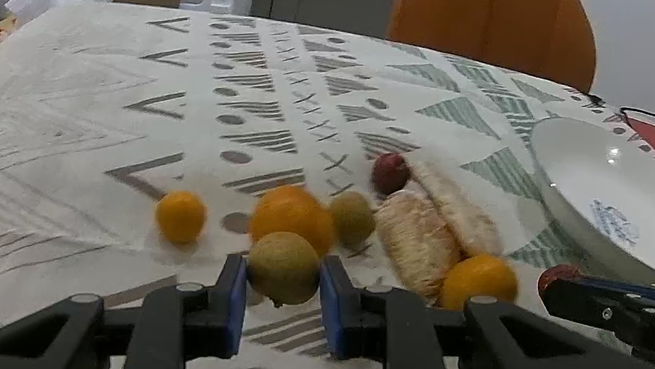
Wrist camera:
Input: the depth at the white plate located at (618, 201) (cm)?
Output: The depth is 34.9 cm.
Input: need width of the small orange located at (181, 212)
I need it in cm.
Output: 2.5 cm or so.
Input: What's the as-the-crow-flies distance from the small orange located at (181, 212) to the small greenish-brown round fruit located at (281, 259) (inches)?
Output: I'd say 3.9 in.
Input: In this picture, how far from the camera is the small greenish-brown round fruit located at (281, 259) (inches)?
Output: It's 5.5 in away.
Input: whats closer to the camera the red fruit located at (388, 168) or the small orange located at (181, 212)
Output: Should be the small orange.
